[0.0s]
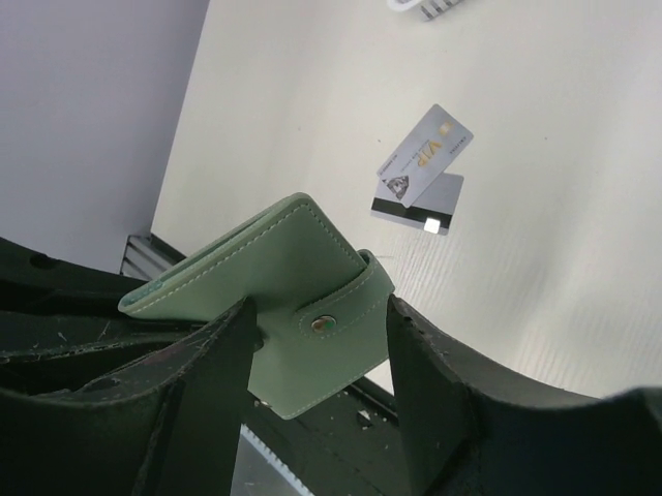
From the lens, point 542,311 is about 12 in away.
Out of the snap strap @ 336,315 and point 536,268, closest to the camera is the snap strap @ 336,315.
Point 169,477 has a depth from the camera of 3 in.
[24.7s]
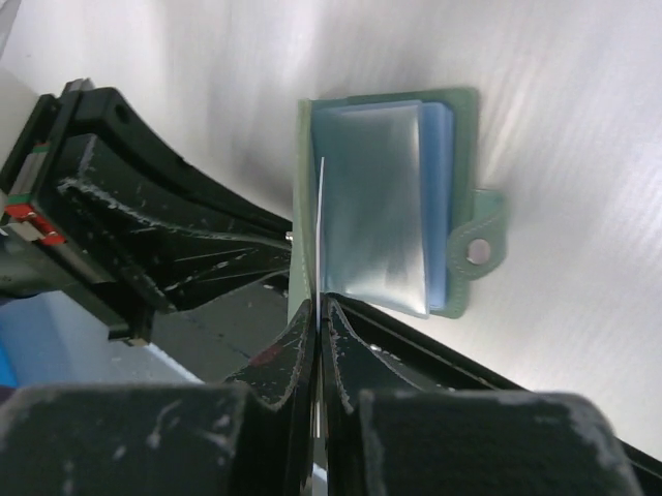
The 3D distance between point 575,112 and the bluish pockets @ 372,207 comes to 3 in.
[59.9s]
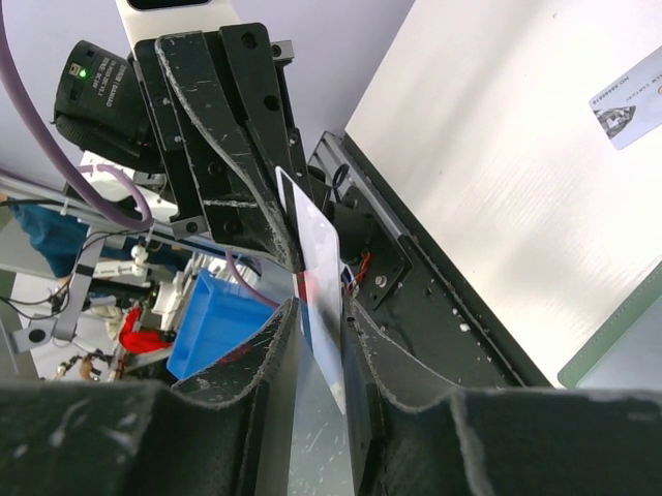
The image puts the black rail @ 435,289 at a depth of 15 in.
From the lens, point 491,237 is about 13 in away.
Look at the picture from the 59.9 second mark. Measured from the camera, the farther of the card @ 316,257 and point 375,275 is point 375,275.
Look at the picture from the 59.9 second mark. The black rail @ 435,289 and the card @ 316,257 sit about 10 in from each other.
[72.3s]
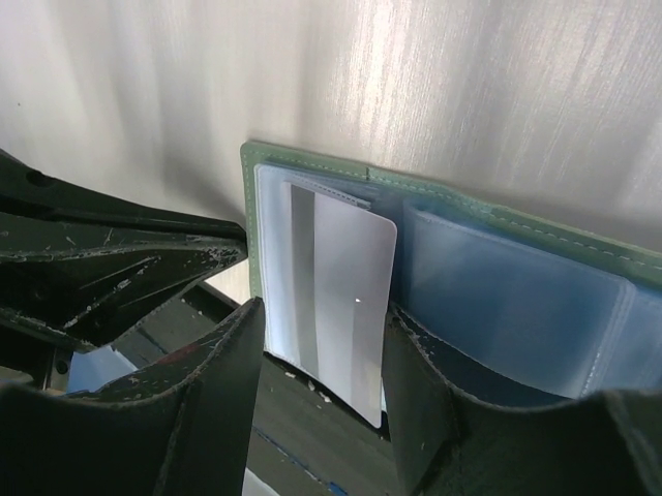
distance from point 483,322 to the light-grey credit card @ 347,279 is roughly 2 in
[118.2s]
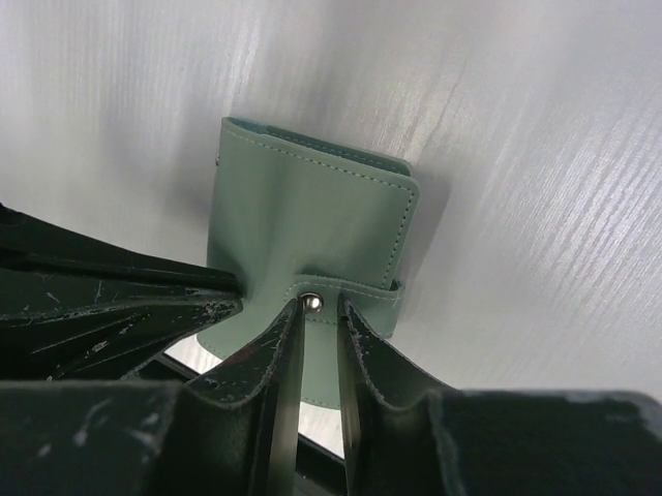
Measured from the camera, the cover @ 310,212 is 6 in away.
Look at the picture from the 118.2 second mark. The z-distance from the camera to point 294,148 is 5 in.
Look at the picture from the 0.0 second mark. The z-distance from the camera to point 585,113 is 12 in.
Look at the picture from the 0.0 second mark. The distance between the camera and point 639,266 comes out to 10 in.
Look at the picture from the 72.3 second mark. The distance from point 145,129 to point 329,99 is 5 in.
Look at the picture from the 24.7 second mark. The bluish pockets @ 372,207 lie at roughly 6 in from the camera.
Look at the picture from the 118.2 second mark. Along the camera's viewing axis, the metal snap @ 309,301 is 6 in out.
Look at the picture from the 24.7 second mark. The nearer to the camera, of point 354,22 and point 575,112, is point 575,112.
